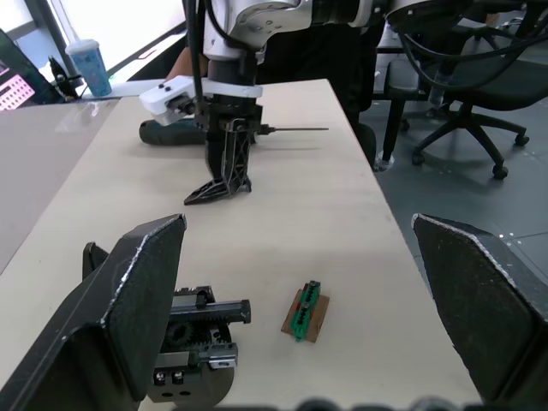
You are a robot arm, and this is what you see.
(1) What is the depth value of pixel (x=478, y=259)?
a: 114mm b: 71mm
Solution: b
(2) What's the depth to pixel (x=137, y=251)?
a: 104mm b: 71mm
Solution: b
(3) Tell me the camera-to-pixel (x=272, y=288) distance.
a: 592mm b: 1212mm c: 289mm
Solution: c
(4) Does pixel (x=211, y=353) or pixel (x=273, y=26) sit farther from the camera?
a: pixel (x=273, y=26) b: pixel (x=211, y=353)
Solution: a
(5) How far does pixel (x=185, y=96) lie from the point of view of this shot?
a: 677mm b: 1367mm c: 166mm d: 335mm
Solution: d
